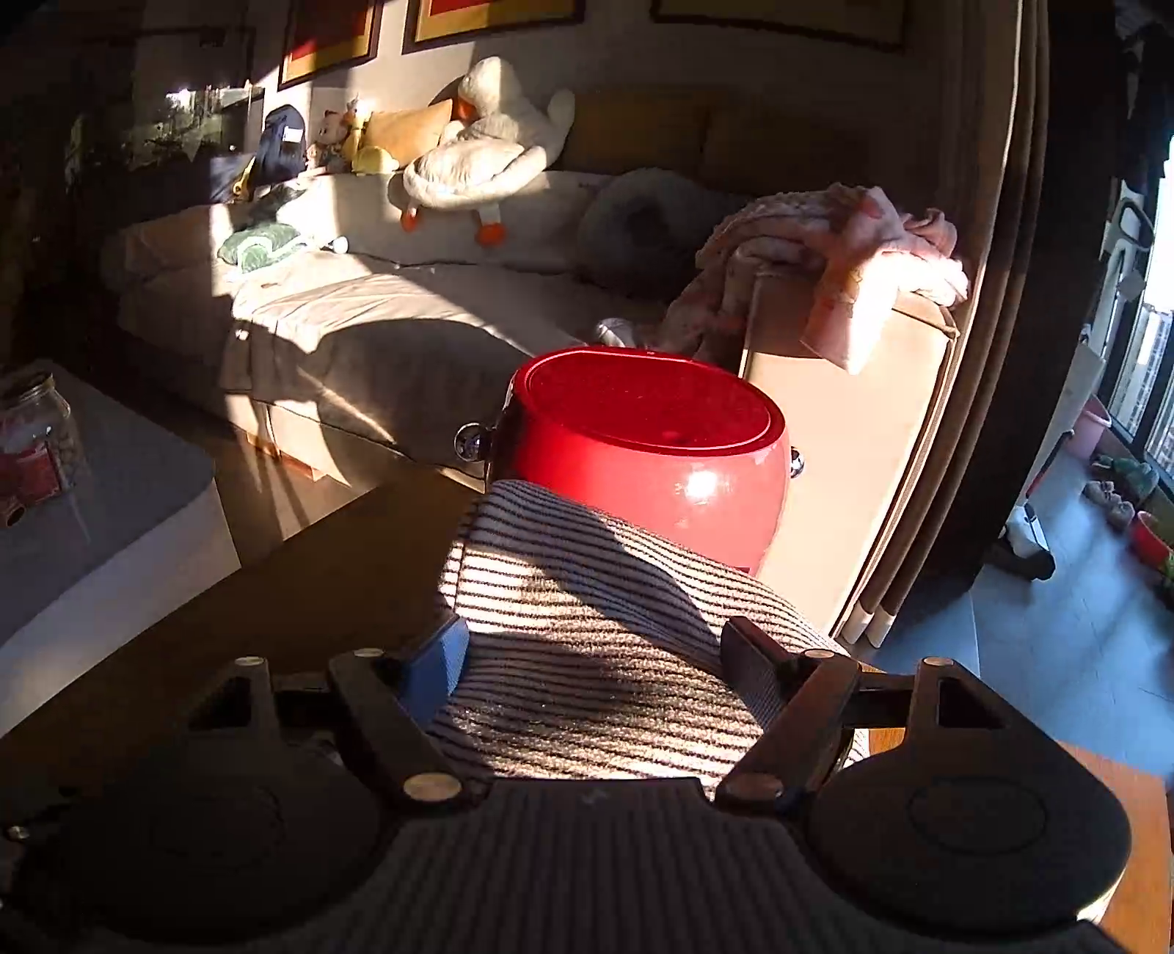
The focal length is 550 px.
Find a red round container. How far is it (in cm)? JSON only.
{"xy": [662, 442], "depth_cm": 35.8}
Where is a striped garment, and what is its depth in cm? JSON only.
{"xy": [593, 671], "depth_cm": 12.4}
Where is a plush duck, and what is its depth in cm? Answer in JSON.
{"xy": [499, 140], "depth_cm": 126.5}
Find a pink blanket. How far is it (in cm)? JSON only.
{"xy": [870, 249], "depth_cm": 47.1}
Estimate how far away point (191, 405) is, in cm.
135.2
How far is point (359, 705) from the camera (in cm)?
7.3
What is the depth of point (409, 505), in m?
0.315
